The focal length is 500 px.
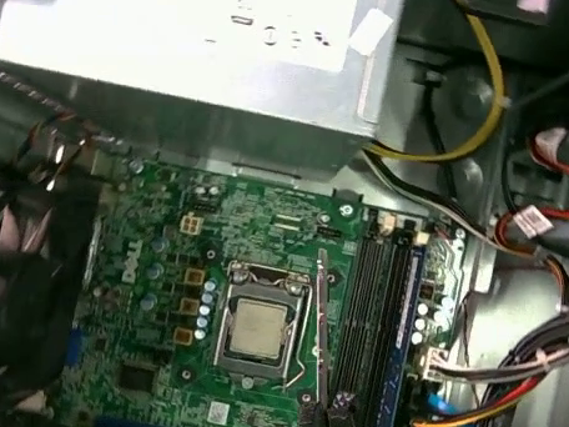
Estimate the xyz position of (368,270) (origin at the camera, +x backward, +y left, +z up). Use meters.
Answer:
(-0.300, -0.051, -0.035)

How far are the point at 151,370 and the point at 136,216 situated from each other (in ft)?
0.31

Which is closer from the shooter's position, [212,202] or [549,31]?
[549,31]

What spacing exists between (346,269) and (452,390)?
4.27 inches

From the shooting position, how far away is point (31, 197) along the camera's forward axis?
0.648ft

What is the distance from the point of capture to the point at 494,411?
252mm

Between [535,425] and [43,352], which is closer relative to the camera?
[43,352]

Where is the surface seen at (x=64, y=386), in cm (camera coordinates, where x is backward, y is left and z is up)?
(-30.0, 13.5, -10.6)

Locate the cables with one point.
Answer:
(486, 407)

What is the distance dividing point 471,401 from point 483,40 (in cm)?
22.2

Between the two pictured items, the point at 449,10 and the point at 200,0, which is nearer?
the point at 200,0

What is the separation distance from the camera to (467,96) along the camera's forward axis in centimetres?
32.4

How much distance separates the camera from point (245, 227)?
30.7cm

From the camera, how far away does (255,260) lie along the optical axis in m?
0.31

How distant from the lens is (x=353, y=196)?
318 mm

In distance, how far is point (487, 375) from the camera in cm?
25.6

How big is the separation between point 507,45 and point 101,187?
25.0 cm

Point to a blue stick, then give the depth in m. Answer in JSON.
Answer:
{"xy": [412, 299], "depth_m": 0.291}

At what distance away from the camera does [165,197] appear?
0.31 meters
